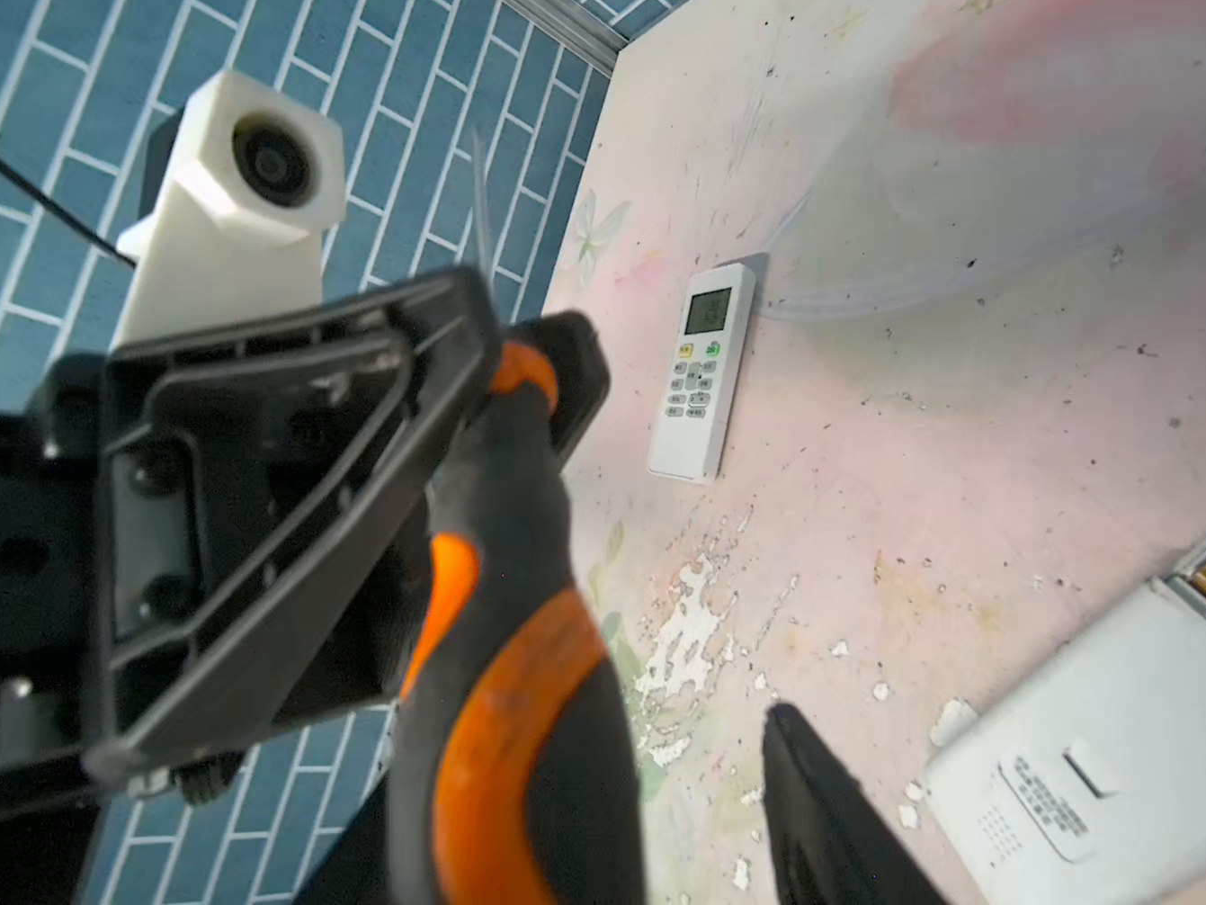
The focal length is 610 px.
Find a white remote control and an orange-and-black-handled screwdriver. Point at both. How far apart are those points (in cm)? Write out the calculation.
White remote control: pixel (691, 423), depth ≈ 37.6 cm
Orange-and-black-handled screwdriver: pixel (475, 775), depth ≈ 6.2 cm
Difference in the image plane ≈ 7.1 cm
Depth difference = 37.6 − 6.2 = 31.4 cm
Distance = √(difference in the image plane² + depth difference²) = √(7.1² + 31.4²) = 32.2 cm
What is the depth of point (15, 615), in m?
0.091
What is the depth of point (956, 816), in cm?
20.6
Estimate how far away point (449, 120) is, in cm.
64.7
